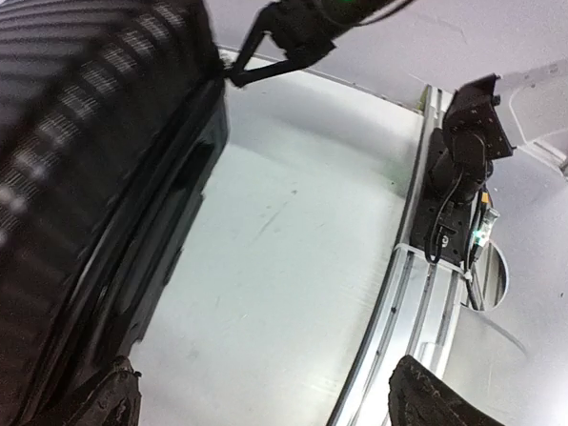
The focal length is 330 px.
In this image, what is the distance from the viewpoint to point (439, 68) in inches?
16.88

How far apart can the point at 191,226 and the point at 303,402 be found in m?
0.214

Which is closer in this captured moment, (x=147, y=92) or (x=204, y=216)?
(x=147, y=92)

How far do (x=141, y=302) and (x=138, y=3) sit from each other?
0.774 ft

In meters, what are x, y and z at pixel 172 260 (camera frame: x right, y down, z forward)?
(-0.111, 0.048, 0.312)

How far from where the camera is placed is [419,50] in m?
0.422

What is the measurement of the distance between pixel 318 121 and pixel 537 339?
40.8cm

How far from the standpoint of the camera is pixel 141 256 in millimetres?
222

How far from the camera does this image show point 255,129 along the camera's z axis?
425 millimetres

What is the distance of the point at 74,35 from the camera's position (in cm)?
16.7

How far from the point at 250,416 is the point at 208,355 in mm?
72

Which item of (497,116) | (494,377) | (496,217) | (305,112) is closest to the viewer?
(497,116)

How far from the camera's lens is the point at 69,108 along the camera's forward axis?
144 mm

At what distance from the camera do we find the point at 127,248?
0.200 metres

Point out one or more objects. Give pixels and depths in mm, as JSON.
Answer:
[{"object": "luggage", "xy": [66, 178], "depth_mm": 145}]

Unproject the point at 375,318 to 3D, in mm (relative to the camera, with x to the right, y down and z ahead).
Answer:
(93, 106, 308)

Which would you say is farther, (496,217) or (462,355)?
(496,217)

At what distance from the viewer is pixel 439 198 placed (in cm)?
35.6
